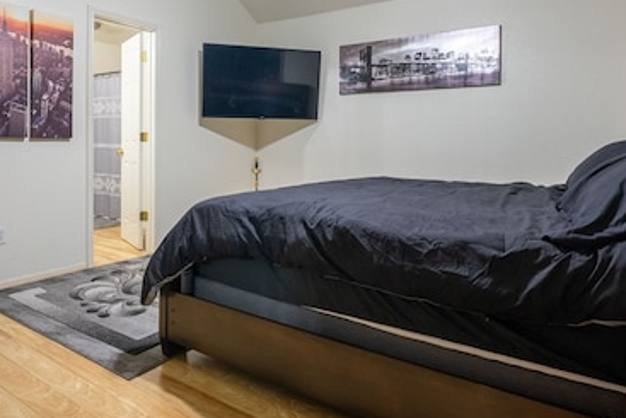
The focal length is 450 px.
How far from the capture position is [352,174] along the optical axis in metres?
4.60

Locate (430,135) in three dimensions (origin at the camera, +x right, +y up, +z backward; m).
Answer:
(1.04, 0.69, -4.16)

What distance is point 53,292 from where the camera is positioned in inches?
114

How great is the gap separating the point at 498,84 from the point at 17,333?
3.84 metres

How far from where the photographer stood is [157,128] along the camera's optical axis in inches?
154

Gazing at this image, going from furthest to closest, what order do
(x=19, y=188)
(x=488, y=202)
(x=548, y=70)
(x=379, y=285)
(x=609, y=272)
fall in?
1. (x=548, y=70)
2. (x=19, y=188)
3. (x=488, y=202)
4. (x=379, y=285)
5. (x=609, y=272)

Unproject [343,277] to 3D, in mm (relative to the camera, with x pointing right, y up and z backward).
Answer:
(98, -235, -1698)

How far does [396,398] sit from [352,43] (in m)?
3.58

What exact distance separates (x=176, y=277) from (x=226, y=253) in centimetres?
33

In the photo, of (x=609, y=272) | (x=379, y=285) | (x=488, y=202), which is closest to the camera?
(x=609, y=272)

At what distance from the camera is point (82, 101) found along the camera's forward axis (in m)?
3.24

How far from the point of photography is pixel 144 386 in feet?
6.46

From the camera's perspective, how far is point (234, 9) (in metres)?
4.59

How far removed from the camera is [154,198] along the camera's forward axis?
157 inches

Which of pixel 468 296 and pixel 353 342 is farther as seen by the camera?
pixel 353 342

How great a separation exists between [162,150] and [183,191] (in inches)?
19.0

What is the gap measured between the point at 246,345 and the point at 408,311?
718mm

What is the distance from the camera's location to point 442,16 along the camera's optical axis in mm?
3939

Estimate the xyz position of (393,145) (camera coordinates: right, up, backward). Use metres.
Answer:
(0.74, 0.63, -4.35)

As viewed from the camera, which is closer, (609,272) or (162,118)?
(609,272)

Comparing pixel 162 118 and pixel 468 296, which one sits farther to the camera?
pixel 162 118

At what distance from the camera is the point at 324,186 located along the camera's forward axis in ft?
9.39

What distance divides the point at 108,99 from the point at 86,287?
3.20 m
